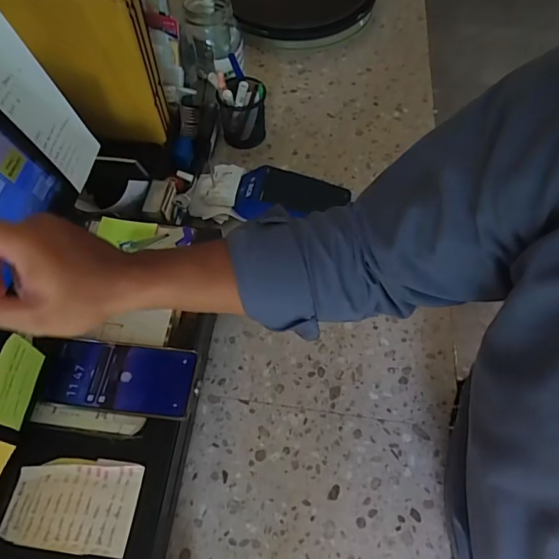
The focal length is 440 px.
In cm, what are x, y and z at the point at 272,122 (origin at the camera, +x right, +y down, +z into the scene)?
(-1.5, -31.6, 86.4)

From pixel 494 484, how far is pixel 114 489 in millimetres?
349

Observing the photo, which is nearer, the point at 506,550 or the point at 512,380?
the point at 512,380

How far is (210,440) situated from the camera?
1.915 ft

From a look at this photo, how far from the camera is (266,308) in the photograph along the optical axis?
0.414 metres

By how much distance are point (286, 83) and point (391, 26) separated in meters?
0.359

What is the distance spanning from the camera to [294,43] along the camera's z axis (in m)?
0.970

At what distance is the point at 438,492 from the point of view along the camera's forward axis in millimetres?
559

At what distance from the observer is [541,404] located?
245 mm

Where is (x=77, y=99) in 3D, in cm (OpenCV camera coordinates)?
(-30.3, -27.0, 63.8)

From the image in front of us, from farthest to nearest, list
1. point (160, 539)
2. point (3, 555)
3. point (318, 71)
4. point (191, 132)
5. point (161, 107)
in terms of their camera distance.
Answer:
point (318, 71) → point (191, 132) → point (161, 107) → point (160, 539) → point (3, 555)

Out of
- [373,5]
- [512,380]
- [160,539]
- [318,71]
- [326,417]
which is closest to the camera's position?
[512,380]

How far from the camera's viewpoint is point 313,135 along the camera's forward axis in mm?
855

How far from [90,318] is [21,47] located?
11.44 inches

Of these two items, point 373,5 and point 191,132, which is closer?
point 191,132

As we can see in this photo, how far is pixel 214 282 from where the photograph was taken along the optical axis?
0.388 meters

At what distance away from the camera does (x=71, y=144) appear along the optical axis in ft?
1.628

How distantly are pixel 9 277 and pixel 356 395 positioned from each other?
1.451 feet

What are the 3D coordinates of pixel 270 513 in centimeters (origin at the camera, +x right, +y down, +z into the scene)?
(-1.1, 27.6, 54.6)

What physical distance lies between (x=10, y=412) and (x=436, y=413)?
0.499 metres

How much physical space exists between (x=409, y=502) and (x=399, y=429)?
0.082m

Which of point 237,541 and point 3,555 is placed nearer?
point 3,555

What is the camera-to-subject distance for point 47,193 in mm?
463
